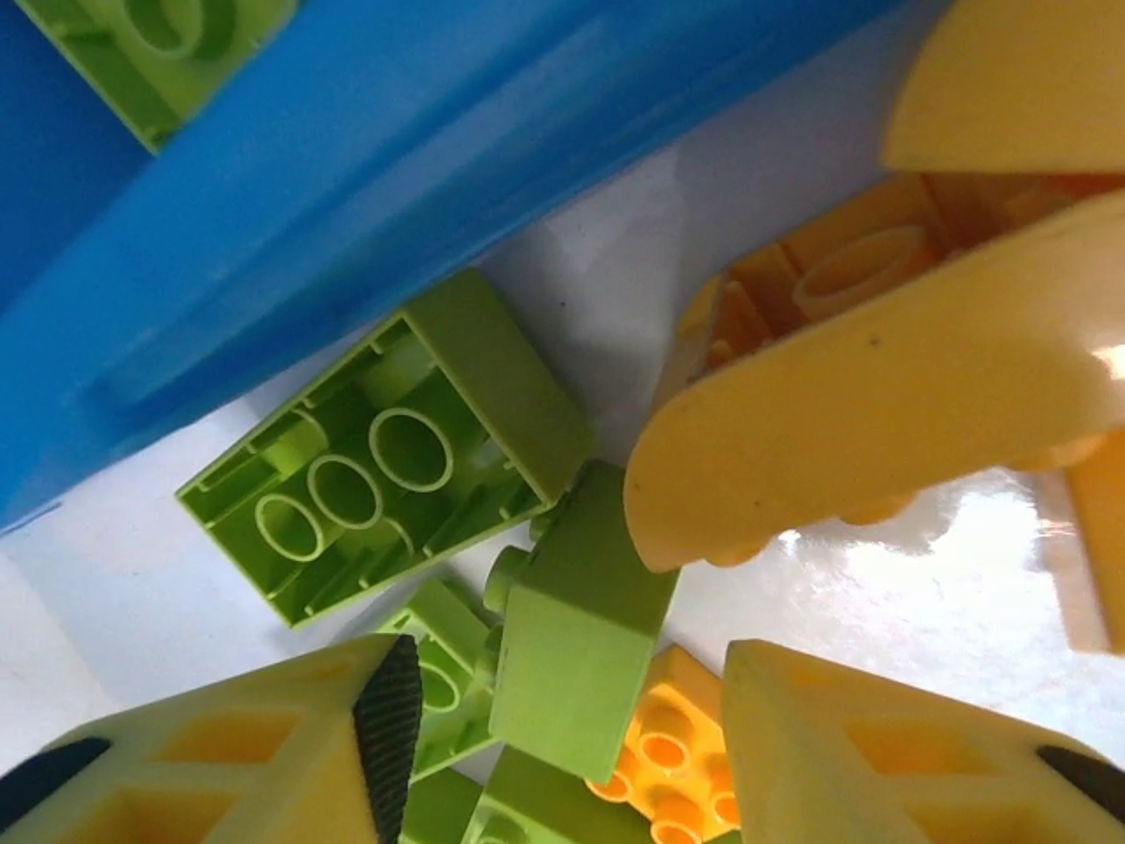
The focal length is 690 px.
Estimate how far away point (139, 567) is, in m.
0.17
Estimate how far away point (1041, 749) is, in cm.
6.3
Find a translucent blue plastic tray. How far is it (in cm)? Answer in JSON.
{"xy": [354, 176], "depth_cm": 4.3}
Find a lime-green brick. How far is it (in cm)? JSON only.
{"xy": [580, 616], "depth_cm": 8.5}
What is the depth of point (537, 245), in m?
0.10
